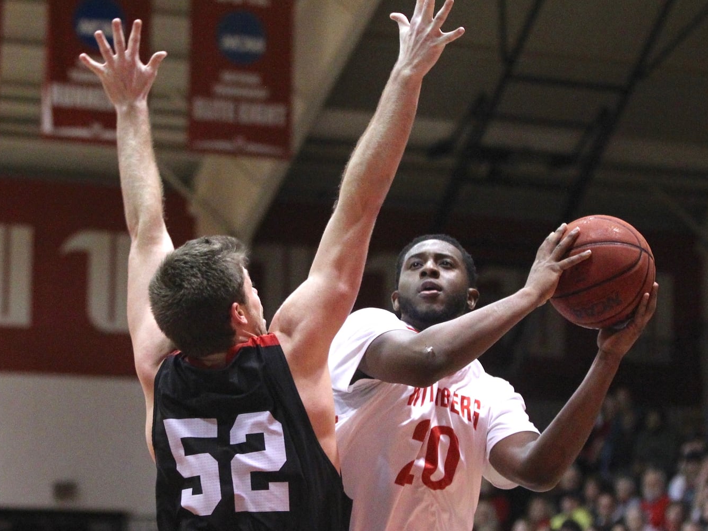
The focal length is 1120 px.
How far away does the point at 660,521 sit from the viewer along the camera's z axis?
32.9 feet

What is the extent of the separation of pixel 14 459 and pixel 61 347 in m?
1.54

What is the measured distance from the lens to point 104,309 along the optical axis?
14.7 m

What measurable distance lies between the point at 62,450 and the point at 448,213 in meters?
5.88

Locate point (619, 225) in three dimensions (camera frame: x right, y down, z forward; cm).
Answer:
(82, -12, 349)

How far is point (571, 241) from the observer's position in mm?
3311

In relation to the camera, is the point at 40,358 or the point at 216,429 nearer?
the point at 216,429

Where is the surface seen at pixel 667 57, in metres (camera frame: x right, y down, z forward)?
(3.41, -2.26, 12.21)

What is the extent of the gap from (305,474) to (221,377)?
345mm

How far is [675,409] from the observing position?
15642mm

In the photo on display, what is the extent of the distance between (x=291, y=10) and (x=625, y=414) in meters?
6.43

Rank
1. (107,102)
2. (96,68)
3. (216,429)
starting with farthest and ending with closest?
(107,102) > (96,68) > (216,429)

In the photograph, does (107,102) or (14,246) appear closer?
(107,102)

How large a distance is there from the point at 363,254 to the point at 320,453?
55cm

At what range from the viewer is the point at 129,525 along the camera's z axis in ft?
47.3

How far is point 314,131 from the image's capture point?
508 inches

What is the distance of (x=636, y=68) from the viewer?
11.5m

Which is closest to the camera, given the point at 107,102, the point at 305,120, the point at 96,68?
the point at 96,68

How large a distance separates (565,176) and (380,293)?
302 centimetres

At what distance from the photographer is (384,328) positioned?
359cm

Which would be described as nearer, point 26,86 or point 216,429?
point 216,429

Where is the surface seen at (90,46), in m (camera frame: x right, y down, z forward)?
(-2.14, -1.77, 9.11)

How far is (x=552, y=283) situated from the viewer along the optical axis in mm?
3166
